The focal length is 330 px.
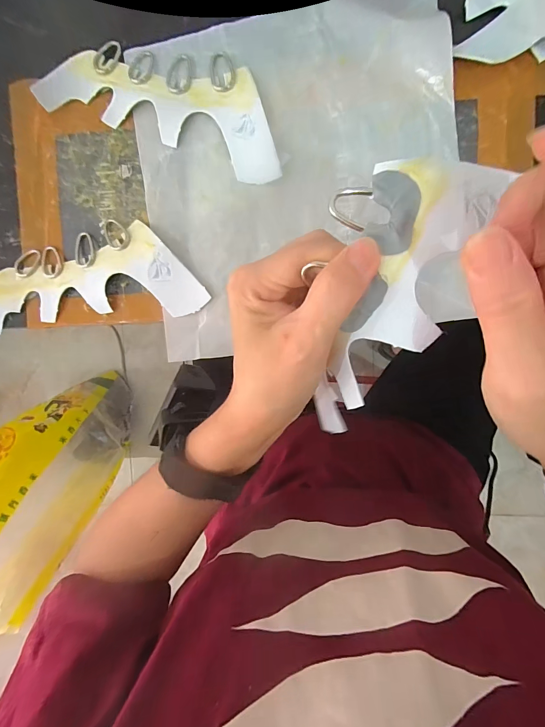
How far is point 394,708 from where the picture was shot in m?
0.130

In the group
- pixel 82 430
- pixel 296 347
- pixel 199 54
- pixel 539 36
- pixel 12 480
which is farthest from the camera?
pixel 82 430

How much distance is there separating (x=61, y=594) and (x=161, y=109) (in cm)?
38.3

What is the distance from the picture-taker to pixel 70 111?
297 millimetres

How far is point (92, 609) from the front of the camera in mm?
215

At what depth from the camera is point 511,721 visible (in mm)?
137

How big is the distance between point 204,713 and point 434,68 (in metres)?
0.426

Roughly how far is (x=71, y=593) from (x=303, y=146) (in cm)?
37.6

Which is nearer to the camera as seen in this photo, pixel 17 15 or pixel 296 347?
pixel 296 347

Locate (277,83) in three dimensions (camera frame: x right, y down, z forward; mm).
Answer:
(4, -230, 272)

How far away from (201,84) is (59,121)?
0.134 meters

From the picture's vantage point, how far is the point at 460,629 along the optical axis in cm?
16.8

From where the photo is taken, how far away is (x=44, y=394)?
1.163 m

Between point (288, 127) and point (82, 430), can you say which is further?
point (82, 430)

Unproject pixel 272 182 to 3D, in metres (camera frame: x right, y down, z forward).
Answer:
(0.000, -0.152, 0.278)

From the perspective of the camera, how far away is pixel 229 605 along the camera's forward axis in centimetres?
18.9

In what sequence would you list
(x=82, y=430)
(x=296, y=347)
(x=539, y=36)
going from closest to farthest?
(x=296, y=347), (x=539, y=36), (x=82, y=430)

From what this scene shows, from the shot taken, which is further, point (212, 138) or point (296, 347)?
point (212, 138)

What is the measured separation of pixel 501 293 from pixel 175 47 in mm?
338

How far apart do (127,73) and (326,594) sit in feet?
1.390

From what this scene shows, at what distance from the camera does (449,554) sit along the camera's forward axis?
0.694ft

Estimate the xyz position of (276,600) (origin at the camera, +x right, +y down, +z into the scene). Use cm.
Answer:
(0.2, 13.7, 19.1)

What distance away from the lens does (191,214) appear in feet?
0.940
